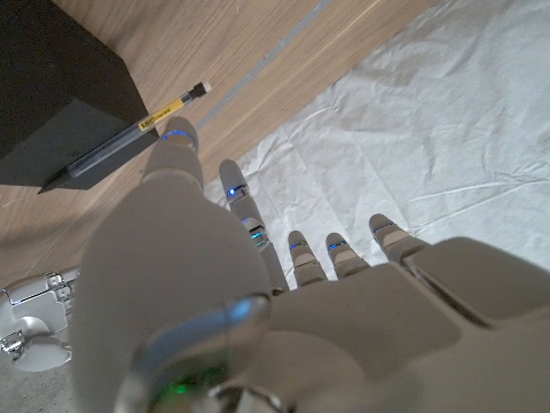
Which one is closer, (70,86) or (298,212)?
(70,86)

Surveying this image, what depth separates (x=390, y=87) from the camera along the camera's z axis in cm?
53.2

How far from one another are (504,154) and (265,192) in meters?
0.45

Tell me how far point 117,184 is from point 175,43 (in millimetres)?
279

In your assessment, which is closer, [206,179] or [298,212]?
[298,212]

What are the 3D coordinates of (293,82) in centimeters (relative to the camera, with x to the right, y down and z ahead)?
(2.9, -19.8, 45.8)

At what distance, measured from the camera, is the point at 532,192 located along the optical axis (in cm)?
46.9

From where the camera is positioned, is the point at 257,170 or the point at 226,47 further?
the point at 257,170

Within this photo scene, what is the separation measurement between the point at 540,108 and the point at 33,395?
122.8cm

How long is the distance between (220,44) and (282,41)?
9.6 centimetres

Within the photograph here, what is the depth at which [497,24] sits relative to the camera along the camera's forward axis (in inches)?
18.14

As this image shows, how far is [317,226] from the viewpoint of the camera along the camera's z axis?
62.4cm

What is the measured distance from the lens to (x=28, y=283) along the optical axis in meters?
0.35

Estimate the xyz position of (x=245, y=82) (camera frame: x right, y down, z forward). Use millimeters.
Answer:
(-44, -162, 368)

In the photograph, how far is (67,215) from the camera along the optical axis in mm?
413

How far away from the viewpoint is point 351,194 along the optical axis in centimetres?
58.6

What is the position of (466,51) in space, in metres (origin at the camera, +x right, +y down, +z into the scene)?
(0.317, -0.238, 0.478)

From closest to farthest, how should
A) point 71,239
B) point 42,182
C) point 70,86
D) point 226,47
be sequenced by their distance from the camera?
point 70,86 < point 42,182 < point 226,47 < point 71,239

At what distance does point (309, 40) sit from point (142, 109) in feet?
0.87

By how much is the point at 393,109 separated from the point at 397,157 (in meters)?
0.09

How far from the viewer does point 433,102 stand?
19.87 inches

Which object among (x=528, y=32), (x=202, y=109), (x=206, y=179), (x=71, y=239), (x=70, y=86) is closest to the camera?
(x=70, y=86)

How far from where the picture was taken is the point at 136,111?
192 millimetres
